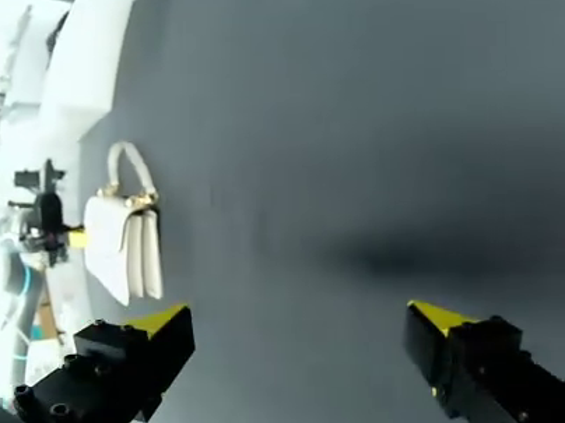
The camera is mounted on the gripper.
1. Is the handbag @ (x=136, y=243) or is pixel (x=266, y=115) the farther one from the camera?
handbag @ (x=136, y=243)
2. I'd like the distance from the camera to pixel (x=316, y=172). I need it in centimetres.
22.5
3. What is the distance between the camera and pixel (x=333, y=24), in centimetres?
20.8
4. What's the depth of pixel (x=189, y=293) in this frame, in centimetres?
34.1
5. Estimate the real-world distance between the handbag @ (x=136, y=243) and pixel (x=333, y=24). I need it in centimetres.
34.4
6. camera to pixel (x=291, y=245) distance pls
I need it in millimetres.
243
